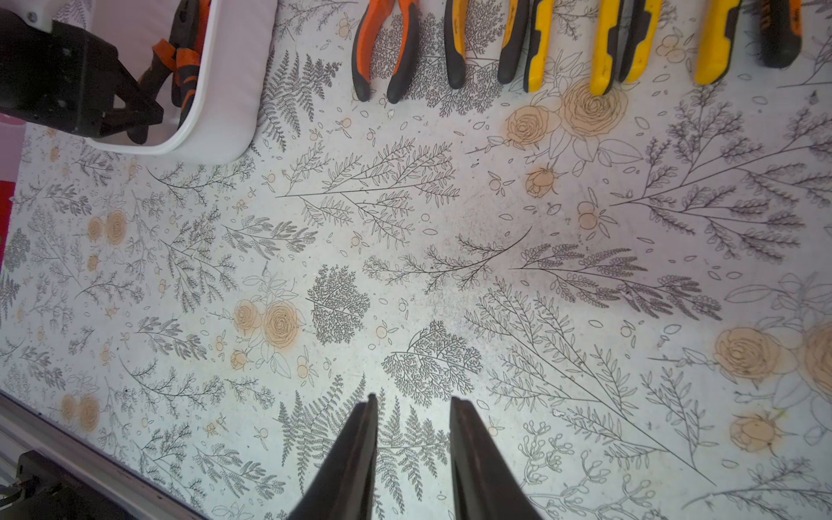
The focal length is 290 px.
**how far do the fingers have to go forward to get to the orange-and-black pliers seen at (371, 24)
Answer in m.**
0.230 metres

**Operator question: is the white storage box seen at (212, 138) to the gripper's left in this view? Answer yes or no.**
yes

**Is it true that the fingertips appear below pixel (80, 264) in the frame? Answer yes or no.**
yes

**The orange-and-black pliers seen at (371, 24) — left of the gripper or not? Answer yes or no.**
yes

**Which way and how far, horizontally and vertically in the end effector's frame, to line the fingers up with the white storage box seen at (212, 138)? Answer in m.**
left 0.170 metres, up 0.060 metres

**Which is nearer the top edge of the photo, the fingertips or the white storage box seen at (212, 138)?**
the white storage box seen at (212, 138)

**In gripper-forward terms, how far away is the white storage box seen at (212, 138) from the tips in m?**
0.198 metres

